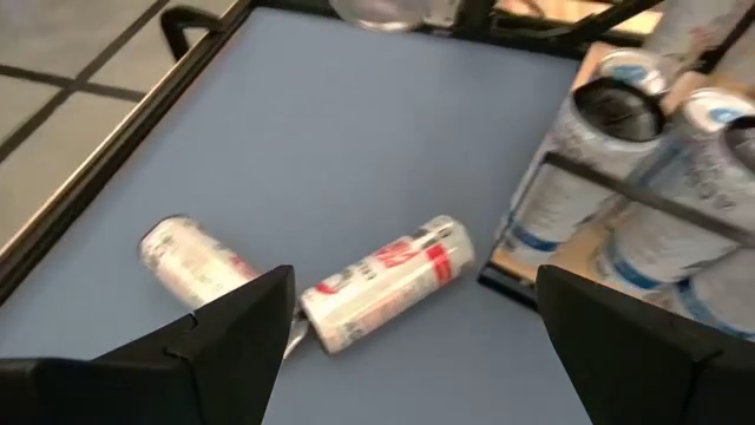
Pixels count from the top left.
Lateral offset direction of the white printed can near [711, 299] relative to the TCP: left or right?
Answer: right
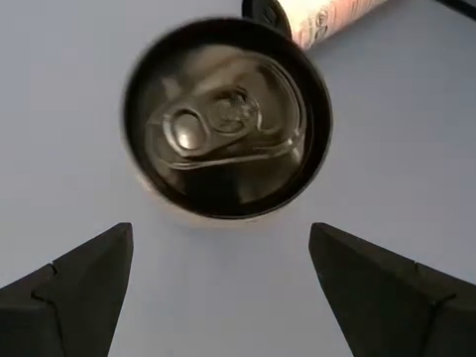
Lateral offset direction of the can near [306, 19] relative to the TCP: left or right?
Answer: right
